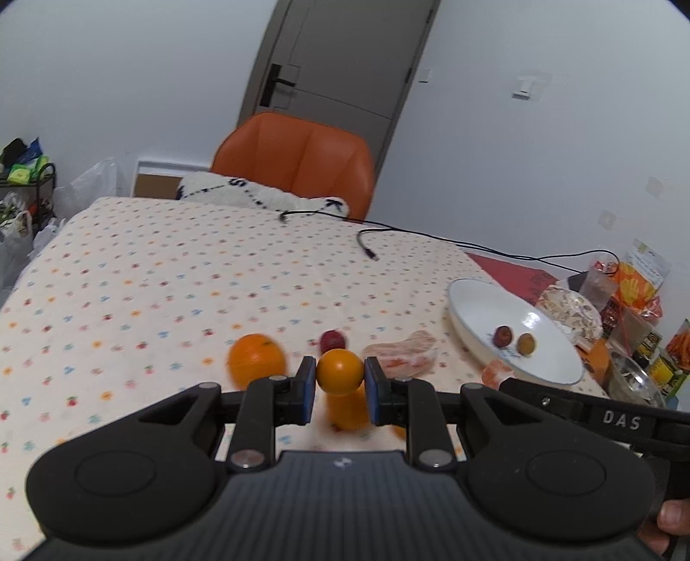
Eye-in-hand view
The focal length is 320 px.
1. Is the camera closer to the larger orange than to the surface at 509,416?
No.
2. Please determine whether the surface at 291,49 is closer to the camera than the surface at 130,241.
No.
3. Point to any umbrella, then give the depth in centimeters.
Not in this picture.
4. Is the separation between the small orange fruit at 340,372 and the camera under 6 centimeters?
No.
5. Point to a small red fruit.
332,340
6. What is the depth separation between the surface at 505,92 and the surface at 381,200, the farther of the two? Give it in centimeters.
Around 81.1 centimeters.
